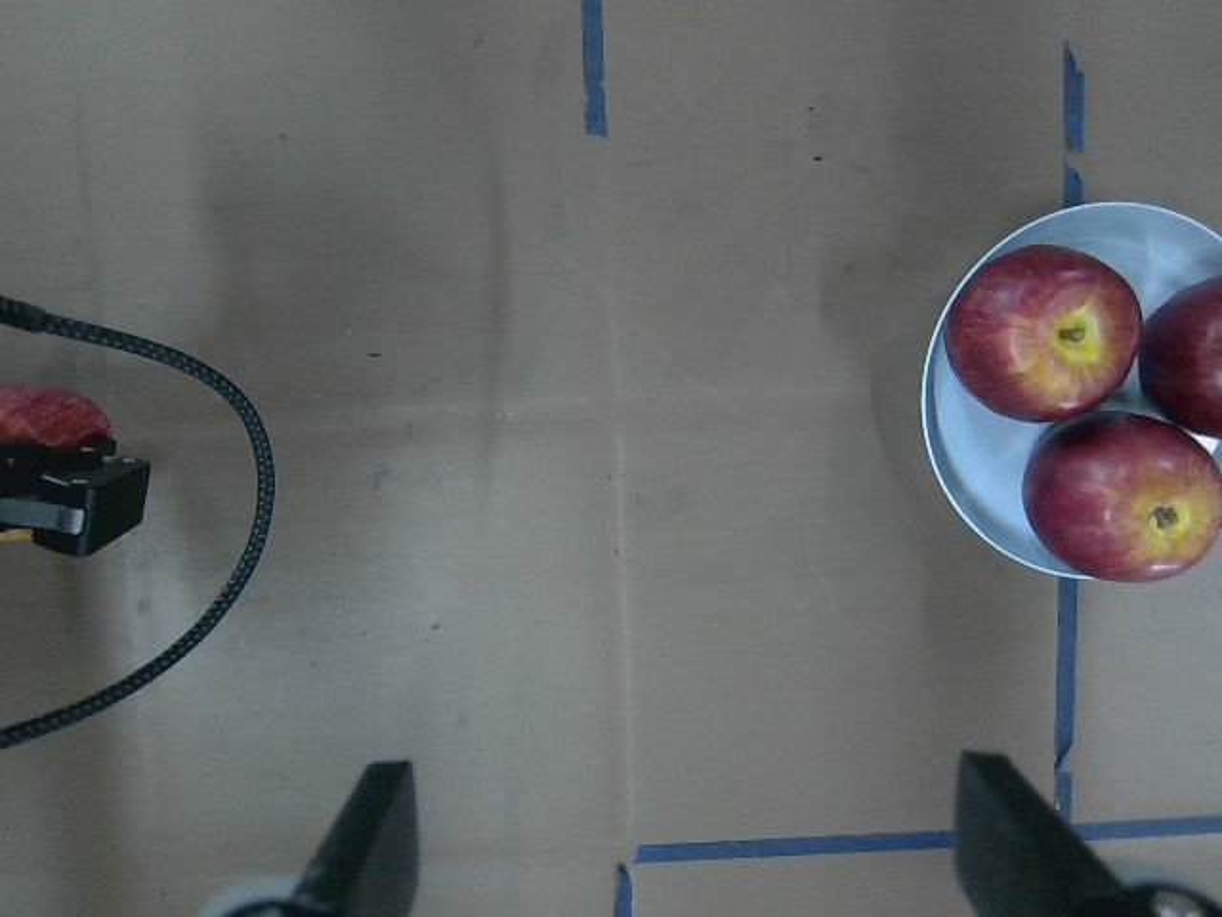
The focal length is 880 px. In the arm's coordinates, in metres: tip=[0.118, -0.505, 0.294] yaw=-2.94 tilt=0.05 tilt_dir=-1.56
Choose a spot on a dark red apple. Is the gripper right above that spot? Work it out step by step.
Dark red apple: pixel (1180, 339)
Spot straight below the gripper: (636, 548)
Error right in the picture ≈ 0.245 m
Error up in the picture ≈ 0.097 m
Picture right, in the arm's axes = (cos(yaw), sin(yaw)) = (cos(-2.94), sin(-2.94)) = (-0.980, -0.200)
Picture up, in the arm's axes = (-sin(yaw), cos(yaw)) = (0.200, -0.980)
Move = error right × picture right + error up × picture up = 0.245 × (-0.980, -0.200) + 0.097 × (0.200, -0.980) = (-0.221, -0.144) m
New position = tip + move = (0.118, -0.505) + (-0.221, -0.144) = (-0.103, -0.649) m
Distance to move = √((-0.221)² + (-0.144)²) = 0.264 m
Lined up (within 0.02 m)? 0.264 ≥ 0.02, so no
